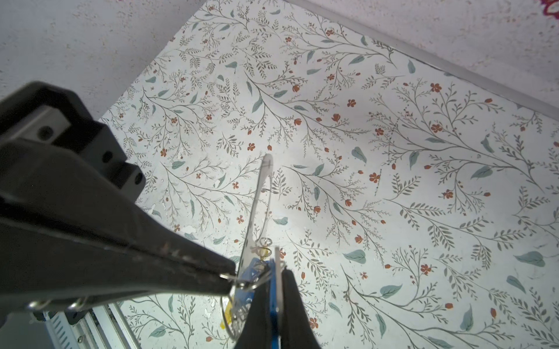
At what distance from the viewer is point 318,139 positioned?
37.5 centimetres

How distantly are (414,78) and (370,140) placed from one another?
14.4 centimetres

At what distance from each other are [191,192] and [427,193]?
42.7 centimetres

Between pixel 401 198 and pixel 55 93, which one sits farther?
pixel 401 198

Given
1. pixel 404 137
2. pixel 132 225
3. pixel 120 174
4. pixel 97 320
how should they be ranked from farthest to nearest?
pixel 97 320
pixel 404 137
pixel 120 174
pixel 132 225

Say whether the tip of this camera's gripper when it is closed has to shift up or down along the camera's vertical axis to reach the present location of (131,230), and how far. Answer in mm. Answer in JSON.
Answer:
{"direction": "up", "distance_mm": 30}

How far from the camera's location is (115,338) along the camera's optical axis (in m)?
0.352

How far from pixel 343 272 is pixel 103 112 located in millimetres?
736

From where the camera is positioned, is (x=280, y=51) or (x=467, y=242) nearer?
(x=467, y=242)

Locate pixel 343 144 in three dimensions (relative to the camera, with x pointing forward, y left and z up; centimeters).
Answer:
(36.1, -12.1, 4.3)

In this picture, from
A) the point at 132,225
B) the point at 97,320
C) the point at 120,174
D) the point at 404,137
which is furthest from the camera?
the point at 97,320

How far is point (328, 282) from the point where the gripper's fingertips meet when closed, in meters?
0.257

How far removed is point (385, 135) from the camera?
13.79 inches

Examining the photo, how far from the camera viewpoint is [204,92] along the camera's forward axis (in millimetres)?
463

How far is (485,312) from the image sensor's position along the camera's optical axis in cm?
26.1

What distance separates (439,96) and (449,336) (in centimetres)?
34.9

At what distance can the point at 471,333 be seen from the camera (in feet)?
0.850

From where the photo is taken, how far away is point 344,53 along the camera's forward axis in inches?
16.22

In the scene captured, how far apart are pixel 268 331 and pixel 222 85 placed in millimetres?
478

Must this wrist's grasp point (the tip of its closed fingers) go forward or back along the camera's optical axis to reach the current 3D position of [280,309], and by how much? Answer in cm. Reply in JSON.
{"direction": "back", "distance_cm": 2.3}

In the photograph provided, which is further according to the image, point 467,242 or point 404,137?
point 404,137

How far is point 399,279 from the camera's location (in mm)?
290

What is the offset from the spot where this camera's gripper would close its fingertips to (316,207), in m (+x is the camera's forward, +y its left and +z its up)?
(0.248, -0.069, -0.011)

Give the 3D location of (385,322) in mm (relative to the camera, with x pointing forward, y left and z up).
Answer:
(280, -155, -205)

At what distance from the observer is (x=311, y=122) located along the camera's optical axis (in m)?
0.387

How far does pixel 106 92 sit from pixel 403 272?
80.1cm

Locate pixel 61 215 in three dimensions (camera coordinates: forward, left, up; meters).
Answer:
(0.061, 0.068, -0.013)
